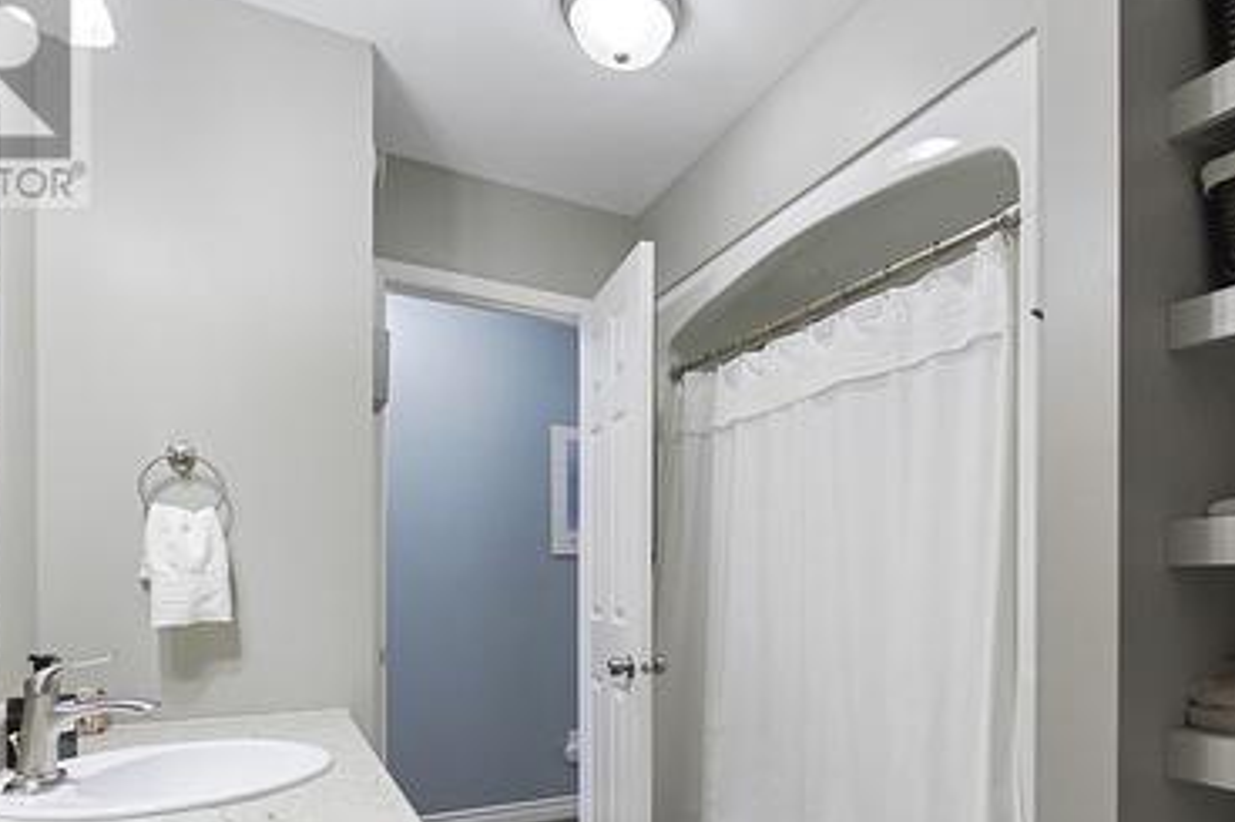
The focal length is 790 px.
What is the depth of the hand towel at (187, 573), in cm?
171.8
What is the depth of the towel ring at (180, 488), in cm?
178.8
